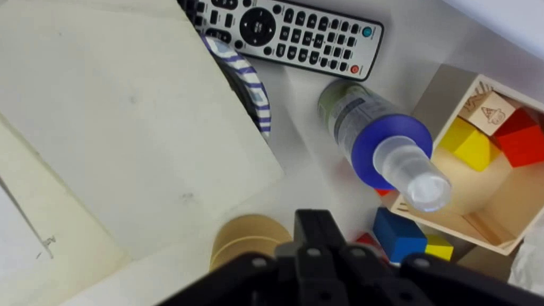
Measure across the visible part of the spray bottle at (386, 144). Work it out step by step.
Physical size ≈ 5.3 cm
Endpoints: (363, 181), (405, 114)
Size in pixels = √((405 − 363)² + (181 − 114)²) = 79 px
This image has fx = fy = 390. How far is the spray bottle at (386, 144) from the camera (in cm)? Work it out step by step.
Depth = focal length × physical size / size in pixels = 390 × 5.3 / 79 = 26.2 cm
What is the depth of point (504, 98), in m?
0.359
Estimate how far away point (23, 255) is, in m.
0.382
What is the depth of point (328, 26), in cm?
32.6
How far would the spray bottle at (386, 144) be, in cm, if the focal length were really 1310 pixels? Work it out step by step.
Depth = focal length × physical size / size in pixels = 1310 × 5.3 / 79 = 87.9 cm
